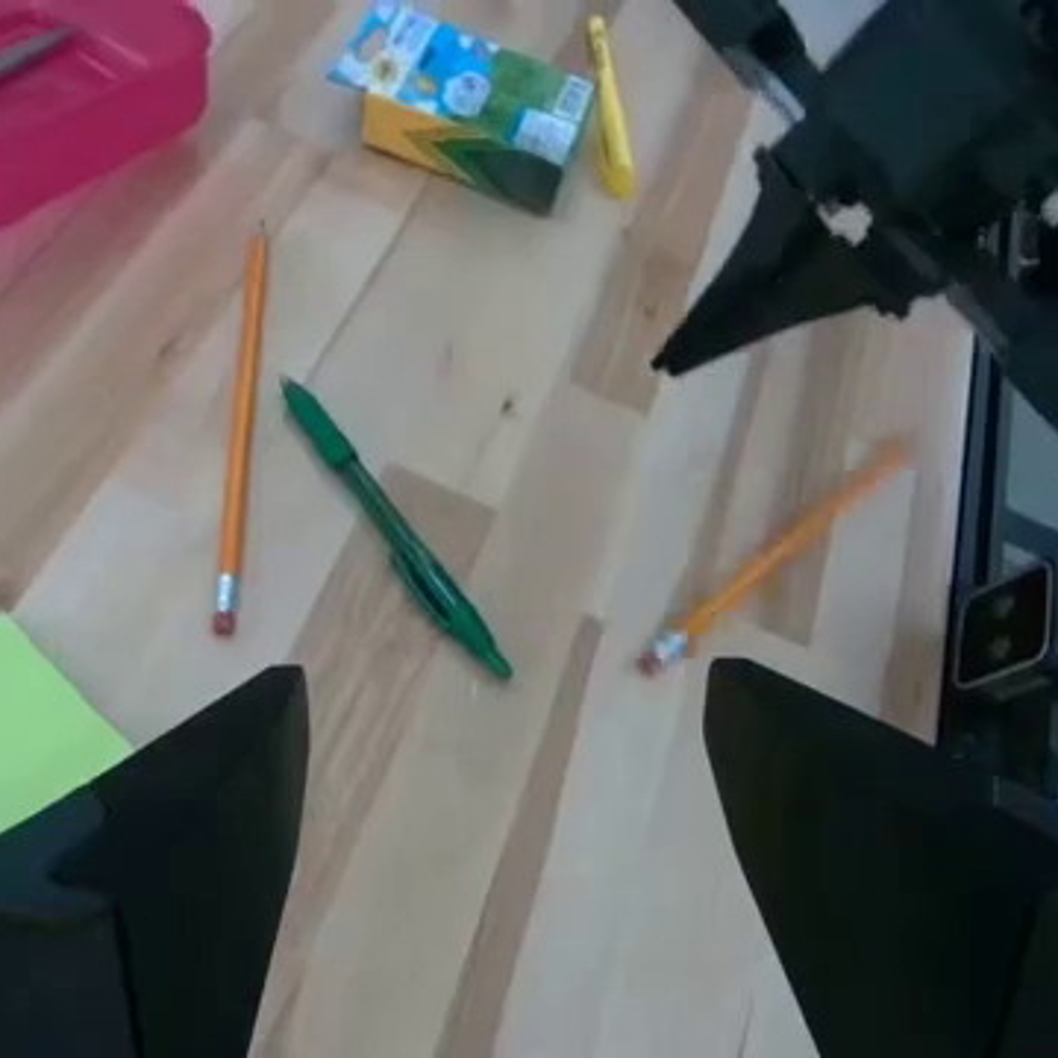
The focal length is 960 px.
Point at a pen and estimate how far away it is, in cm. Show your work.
Pixel: (436, 589)
Edges: (283, 391), (500, 676)
Size in pixels = sqrt((500 - 283)**2 + (676 - 391)**2) = 358 px
Actual size ~ 13.8 cm
Depth = focal length * actual size / size in pixels = 960 * 13.8 / 358 = 37.0 cm
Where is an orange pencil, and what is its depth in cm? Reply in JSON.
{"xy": [671, 645], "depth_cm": 35.6}
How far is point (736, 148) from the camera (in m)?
0.514
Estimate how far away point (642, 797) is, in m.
0.328
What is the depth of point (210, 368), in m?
0.378
